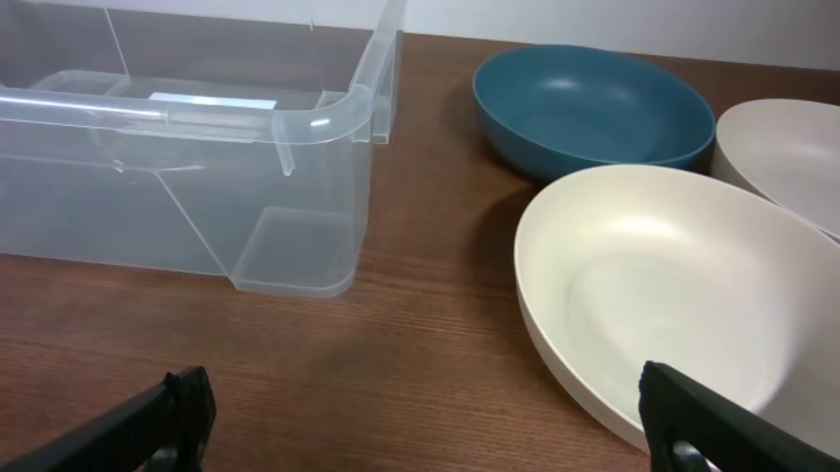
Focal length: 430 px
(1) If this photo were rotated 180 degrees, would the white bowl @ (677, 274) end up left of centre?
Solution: yes
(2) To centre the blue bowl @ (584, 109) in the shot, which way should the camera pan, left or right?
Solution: right
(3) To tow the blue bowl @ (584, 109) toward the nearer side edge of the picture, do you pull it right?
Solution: yes
